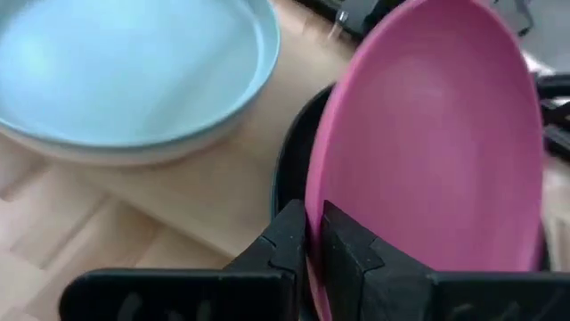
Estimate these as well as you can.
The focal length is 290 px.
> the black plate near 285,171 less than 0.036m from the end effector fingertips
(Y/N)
N.
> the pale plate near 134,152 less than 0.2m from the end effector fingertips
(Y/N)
Y.
